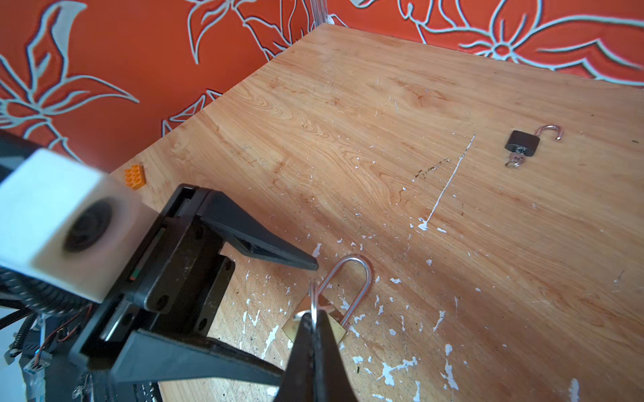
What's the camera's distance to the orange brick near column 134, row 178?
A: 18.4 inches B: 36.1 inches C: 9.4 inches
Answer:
A: 18.4 inches
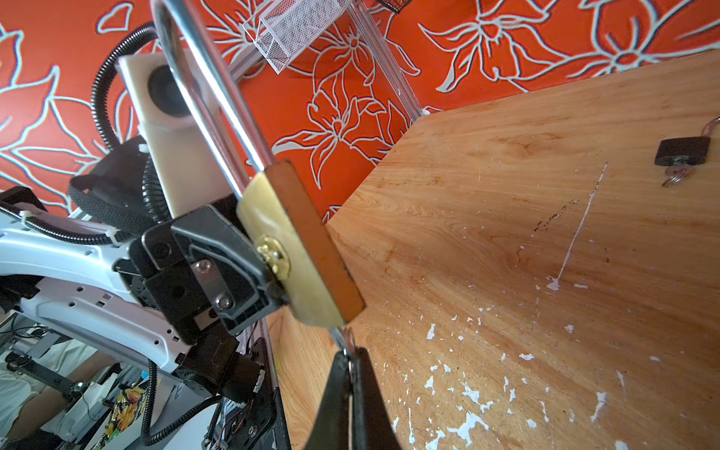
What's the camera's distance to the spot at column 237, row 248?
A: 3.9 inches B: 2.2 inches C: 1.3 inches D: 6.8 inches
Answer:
A: 3.9 inches
